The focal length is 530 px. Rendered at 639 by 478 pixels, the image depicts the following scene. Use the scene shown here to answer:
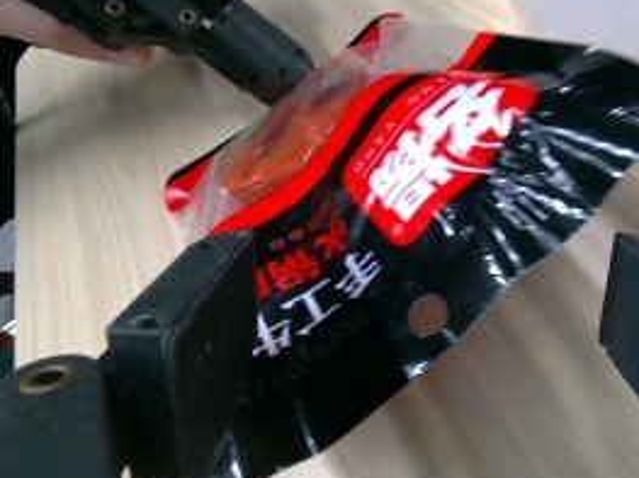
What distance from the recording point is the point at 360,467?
0.428 ft

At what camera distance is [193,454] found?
2.79 inches

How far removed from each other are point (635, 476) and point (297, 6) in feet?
0.767

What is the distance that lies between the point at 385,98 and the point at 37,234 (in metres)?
0.201

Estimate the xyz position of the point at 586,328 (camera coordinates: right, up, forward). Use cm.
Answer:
(6.3, -2.1, 11.9)

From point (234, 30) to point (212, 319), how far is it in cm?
14.0

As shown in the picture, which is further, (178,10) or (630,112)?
(178,10)

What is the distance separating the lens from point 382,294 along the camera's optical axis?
0.334 ft

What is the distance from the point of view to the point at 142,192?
237mm

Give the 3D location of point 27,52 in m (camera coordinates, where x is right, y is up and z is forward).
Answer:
(-0.205, 0.133, 0.393)

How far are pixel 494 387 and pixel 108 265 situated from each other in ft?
0.529

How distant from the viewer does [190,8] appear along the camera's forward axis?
0.182 metres

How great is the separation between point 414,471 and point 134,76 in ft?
0.839

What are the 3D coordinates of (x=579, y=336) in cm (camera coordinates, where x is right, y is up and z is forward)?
(6.1, -2.3, 11.9)

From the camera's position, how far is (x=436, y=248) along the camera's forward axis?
3.85 inches

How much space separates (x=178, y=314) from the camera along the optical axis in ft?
0.225

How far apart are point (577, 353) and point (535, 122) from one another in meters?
0.057

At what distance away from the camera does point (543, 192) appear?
0.294 feet

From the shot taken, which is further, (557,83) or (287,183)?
(287,183)

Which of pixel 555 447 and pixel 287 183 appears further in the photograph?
pixel 287 183

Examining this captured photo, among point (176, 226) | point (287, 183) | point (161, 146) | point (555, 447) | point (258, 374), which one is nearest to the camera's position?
point (258, 374)

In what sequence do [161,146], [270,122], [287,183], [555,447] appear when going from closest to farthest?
1. [555,447]
2. [287,183]
3. [270,122]
4. [161,146]

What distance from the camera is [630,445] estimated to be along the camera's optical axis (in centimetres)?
10.3
